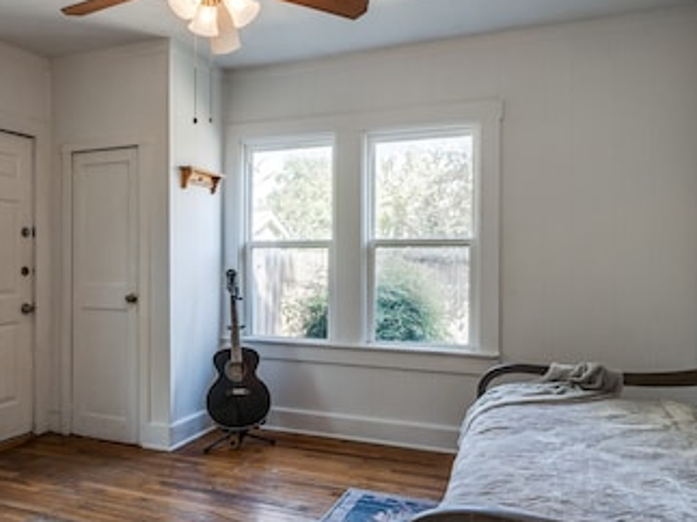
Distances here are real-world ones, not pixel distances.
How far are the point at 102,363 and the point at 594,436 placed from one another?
299 cm

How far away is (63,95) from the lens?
3905 mm

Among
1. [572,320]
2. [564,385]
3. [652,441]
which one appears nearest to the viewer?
[652,441]

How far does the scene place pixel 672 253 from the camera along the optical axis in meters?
3.46

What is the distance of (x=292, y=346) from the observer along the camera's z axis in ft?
13.4

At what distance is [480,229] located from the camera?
3.76 m

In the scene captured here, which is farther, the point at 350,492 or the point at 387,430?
the point at 387,430

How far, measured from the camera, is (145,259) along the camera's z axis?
373cm

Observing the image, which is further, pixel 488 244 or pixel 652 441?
pixel 488 244

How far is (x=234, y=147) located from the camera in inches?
167

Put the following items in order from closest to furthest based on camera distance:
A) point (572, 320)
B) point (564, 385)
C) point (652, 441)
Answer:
1. point (652, 441)
2. point (564, 385)
3. point (572, 320)

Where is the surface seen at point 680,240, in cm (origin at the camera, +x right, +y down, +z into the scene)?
(180, -11, 345)

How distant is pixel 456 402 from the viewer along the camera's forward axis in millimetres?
3764

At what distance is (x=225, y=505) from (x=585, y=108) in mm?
2940

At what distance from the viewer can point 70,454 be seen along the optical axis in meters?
3.52

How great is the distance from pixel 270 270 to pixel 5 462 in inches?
80.2

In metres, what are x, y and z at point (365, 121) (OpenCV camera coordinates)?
(0.09, -0.92, 3.95)

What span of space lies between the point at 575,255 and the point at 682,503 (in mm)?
2145

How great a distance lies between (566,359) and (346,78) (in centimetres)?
225

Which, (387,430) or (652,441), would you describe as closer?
(652,441)

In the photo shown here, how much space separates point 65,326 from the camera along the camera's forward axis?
12.8 ft

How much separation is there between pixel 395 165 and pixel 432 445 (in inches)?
71.3

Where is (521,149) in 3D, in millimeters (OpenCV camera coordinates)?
(1017, -668, 3691)
